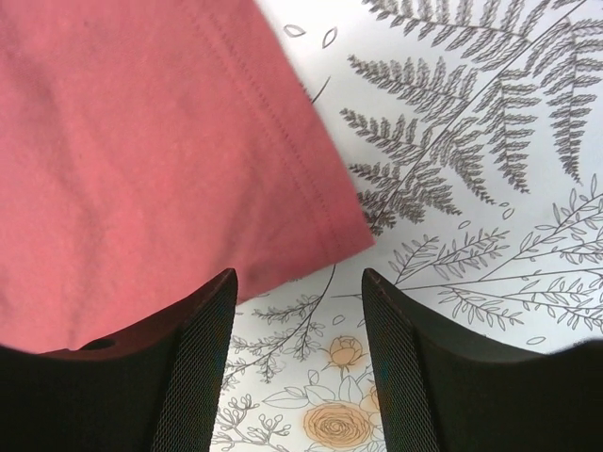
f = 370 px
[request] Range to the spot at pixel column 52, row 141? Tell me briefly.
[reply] 15.1 cm from the camera.
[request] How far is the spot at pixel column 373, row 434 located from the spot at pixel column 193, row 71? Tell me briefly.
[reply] Looks like 20.5 cm.
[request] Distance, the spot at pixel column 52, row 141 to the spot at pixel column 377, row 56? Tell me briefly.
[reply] That's roughly 13.3 cm.
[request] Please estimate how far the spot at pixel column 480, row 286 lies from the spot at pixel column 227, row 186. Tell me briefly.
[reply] approx 11.7 cm
